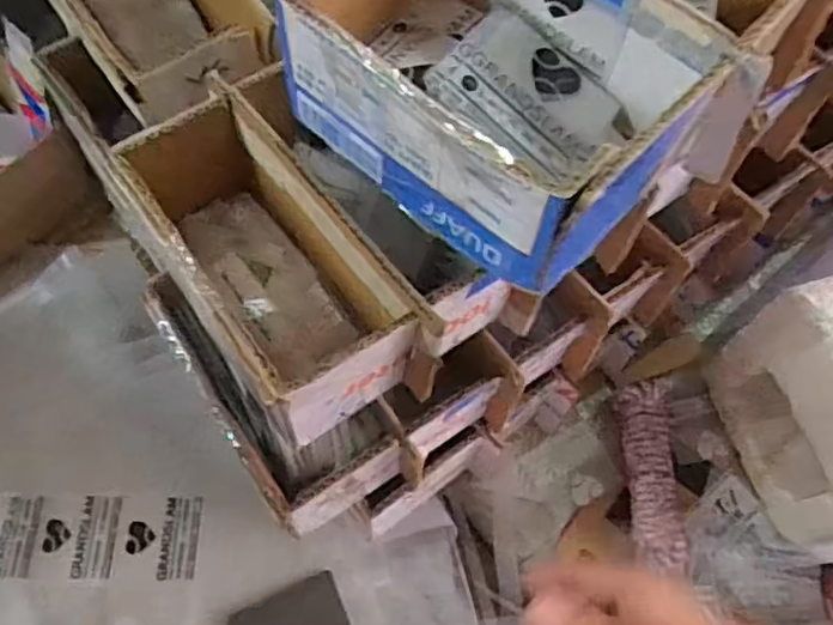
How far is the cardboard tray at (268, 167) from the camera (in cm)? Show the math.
Edge pixels: (181, 115), (377, 398)
Physical size ≈ 16.7 cm
Size in the image = √((377 − 181)² + (398 − 115)²) = 344 px
Focal length ≈ 770 px
Distance = focal length × physical size ÷ size in the image = 770 × 16.7 ÷ 344 = 37.4 cm
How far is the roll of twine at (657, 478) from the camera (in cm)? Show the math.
Edge pixels: (638, 382), (666, 573)
Physical size ≈ 13.2 cm
Size in the image = √((666 − 638)² + (573 − 382)²) = 193 px
Distance = focal length × physical size ÷ size in the image = 770 × 13.2 ÷ 193 = 52.7 cm
